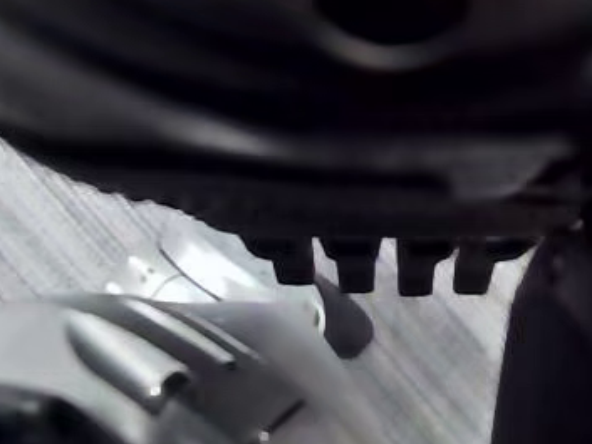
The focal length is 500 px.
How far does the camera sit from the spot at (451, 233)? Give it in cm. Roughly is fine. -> Around 7 centimetres
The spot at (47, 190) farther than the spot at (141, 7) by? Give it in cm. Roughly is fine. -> Around 59 centimetres
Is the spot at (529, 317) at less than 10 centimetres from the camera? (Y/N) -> Y
